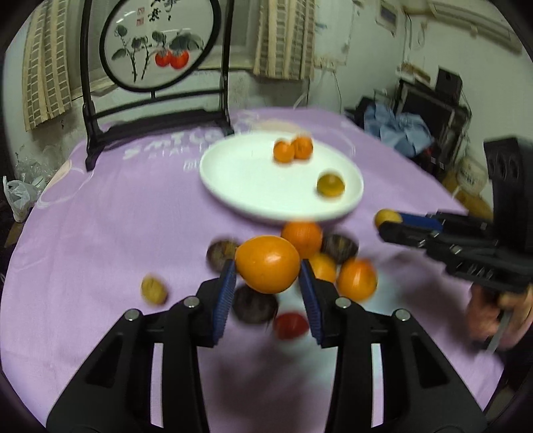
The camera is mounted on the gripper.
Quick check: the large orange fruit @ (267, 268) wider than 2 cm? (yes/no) Yes.
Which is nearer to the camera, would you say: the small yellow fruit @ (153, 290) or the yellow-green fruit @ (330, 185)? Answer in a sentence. Checking the small yellow fruit @ (153, 290) against the yellow-green fruit @ (330, 185), the one with less depth is the small yellow fruit.
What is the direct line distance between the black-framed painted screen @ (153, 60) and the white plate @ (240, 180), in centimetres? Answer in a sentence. The vector from the black-framed painted screen @ (153, 60) to the white plate @ (240, 180) has a length of 34.3 cm.
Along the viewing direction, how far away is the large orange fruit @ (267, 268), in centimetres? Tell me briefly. The depth of the large orange fruit @ (267, 268) is 10.5 cm.
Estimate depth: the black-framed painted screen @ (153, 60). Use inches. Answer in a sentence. The black-framed painted screen @ (153, 60) has a depth from the camera of 11.8 in.
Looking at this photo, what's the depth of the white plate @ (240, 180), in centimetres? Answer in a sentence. Relative to the camera, the white plate @ (240, 180) sits at a depth of 30.8 cm.
